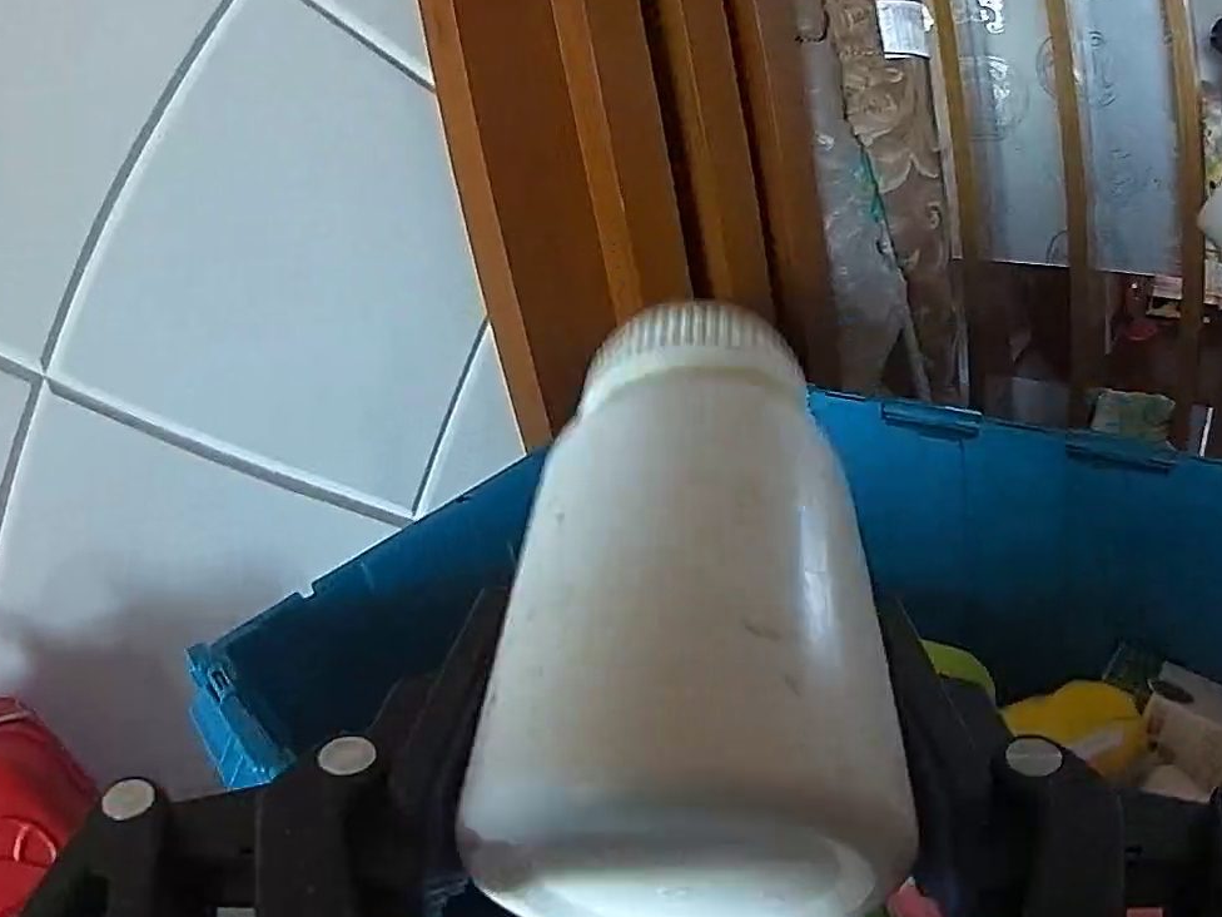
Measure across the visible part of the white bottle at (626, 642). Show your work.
Actual size ≈ 4.7 cm
Endpoints: (493, 667), (871, 599)
Apparent size = √((871 - 493)² + (667 - 599)²) = 384 px
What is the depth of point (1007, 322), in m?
1.472
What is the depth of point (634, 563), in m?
0.086
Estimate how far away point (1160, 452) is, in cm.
34.7
